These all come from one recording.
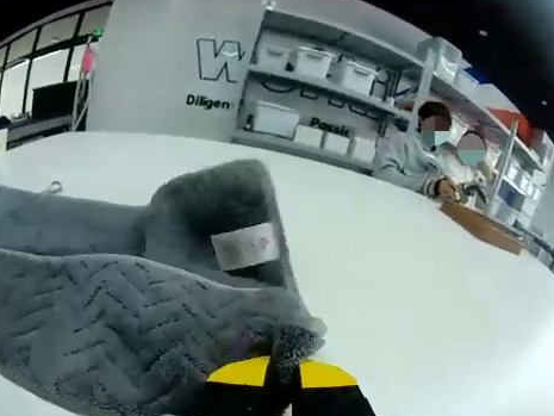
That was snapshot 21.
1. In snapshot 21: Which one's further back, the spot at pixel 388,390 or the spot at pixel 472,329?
spot at pixel 472,329
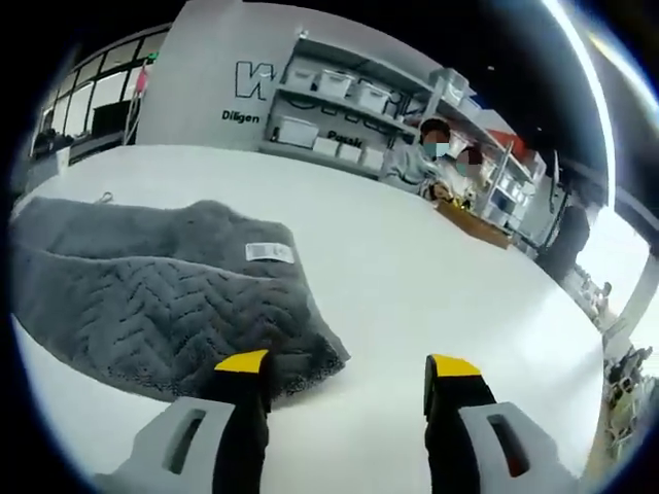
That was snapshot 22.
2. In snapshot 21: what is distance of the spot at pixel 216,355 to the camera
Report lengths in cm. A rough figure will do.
11
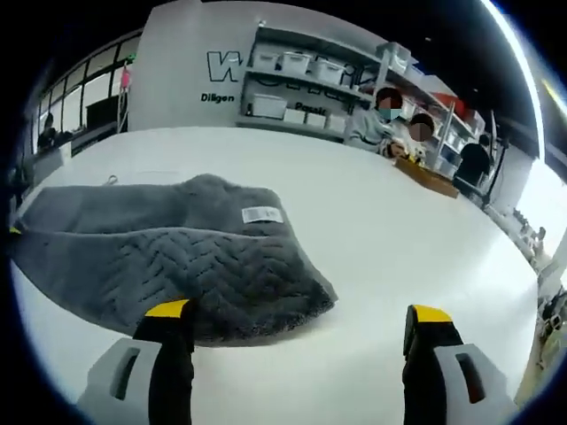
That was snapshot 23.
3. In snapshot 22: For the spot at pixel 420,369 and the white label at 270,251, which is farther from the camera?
white label at 270,251
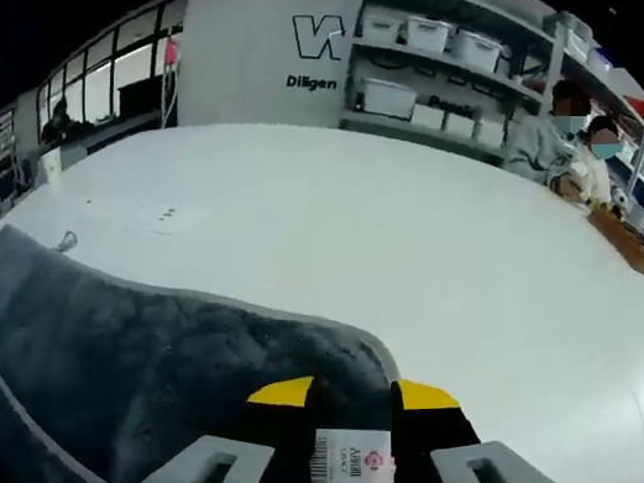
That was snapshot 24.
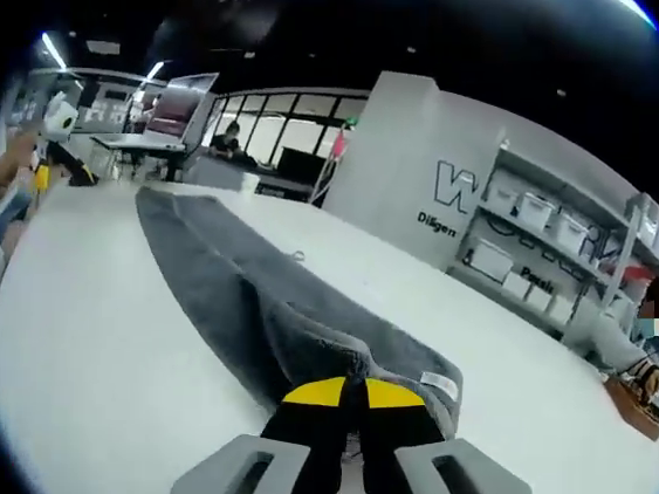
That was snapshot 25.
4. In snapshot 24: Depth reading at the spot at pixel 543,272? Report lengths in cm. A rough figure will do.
22
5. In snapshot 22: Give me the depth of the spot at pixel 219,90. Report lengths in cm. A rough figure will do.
160
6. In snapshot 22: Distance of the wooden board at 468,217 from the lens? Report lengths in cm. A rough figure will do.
74
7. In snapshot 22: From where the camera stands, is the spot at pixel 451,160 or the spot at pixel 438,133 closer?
spot at pixel 438,133
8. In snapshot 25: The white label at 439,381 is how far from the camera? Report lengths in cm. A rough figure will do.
23
